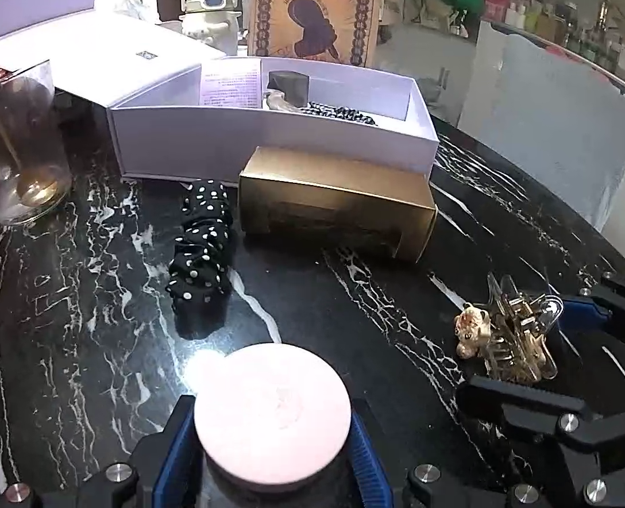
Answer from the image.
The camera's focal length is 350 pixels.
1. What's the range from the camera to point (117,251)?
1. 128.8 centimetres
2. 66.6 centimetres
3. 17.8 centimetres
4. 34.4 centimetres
3.
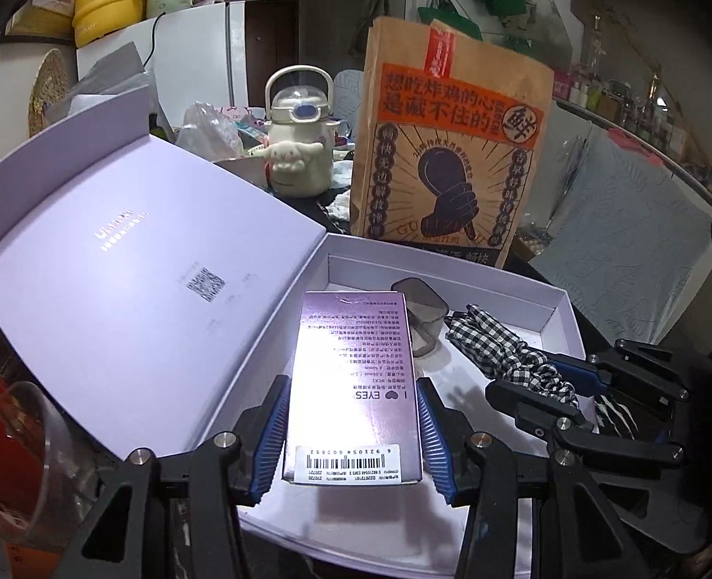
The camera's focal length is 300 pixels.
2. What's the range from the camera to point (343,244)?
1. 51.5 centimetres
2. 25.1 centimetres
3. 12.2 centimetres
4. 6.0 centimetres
2.
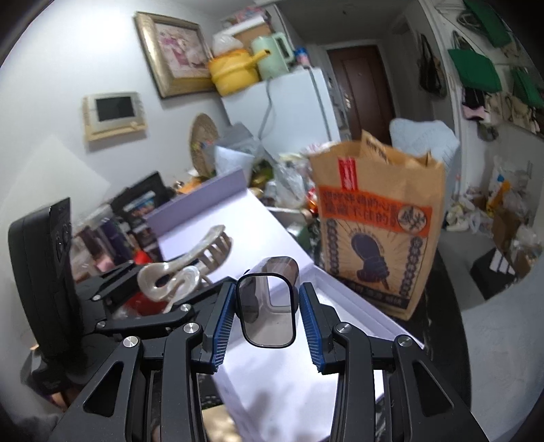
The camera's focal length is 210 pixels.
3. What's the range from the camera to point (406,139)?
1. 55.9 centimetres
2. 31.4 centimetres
1.
